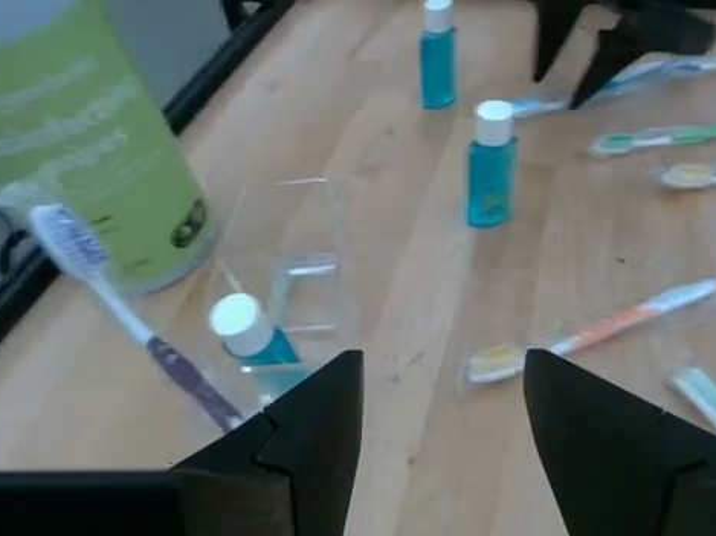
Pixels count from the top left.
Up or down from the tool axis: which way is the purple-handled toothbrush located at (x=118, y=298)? In the end effector's frame, pointing straight at the purple-handled toothbrush located at (x=118, y=298) requires the gripper to move down.
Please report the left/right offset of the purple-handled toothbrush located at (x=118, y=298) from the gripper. Relative to the jaws, the side-to-side position of the purple-handled toothbrush located at (x=118, y=298) is 12.5 cm to the left.
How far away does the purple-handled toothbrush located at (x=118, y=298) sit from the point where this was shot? The distance between the lens and the purple-handled toothbrush located at (x=118, y=298) is 20.2 cm.
